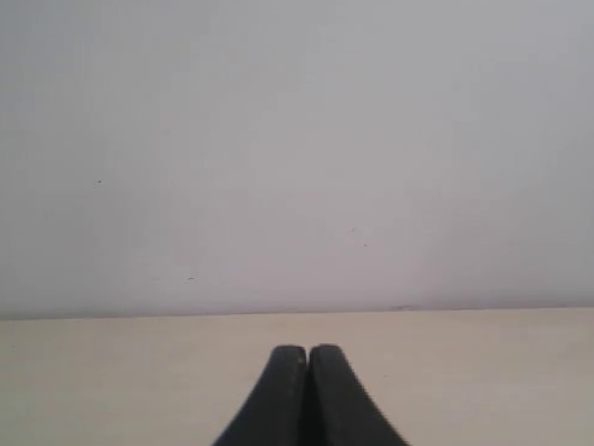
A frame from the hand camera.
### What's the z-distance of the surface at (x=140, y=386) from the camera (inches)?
Approximately 22.3in.

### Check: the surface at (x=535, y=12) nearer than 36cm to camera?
No.

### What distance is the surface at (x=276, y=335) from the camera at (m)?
Approximately 0.657m.

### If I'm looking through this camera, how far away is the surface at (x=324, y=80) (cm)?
Approximately 64.8cm.

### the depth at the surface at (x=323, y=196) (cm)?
Approximately 69.2cm.

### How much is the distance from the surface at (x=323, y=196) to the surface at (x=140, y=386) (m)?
Approximately 0.286m.

